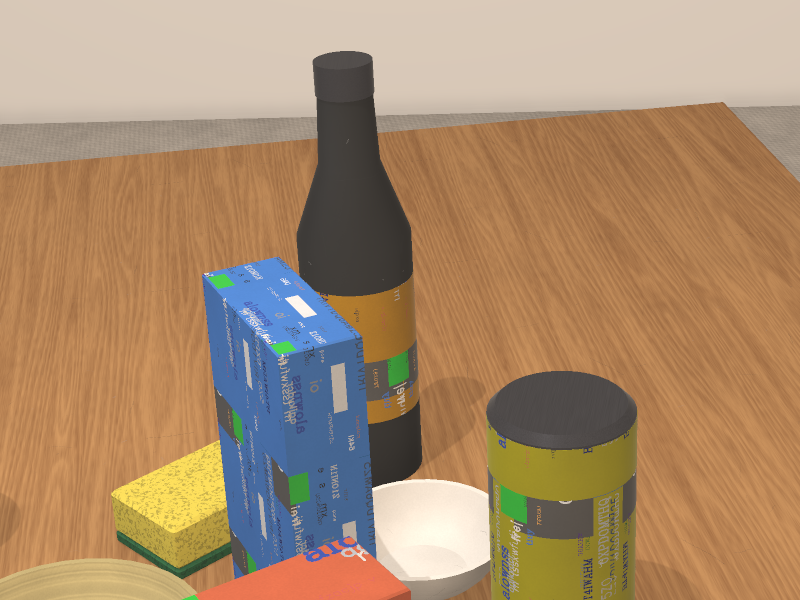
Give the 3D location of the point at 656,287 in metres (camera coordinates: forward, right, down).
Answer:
(1.125, 0.170, -0.008)

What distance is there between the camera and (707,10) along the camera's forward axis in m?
3.206

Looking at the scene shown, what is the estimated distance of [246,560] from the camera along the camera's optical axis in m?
0.783

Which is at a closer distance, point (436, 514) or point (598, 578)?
point (598, 578)

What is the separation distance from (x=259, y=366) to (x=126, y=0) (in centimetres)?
269.1

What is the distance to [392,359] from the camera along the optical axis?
2.910 ft

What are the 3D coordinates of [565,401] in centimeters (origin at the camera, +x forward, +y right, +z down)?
(74.1, 7.2, 4.4)

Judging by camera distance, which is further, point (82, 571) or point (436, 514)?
point (436, 514)

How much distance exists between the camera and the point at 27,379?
1.049 m

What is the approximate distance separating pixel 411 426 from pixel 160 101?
8.311 ft

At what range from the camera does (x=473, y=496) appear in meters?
0.852

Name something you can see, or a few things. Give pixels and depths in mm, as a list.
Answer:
- bowl (432,535): 858 mm

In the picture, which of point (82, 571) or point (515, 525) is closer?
point (515, 525)

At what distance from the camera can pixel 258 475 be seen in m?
0.732

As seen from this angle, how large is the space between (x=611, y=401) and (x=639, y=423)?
9.08 inches

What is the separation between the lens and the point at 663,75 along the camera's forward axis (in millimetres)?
3266

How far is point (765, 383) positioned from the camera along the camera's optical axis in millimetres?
999

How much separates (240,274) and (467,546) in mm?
201
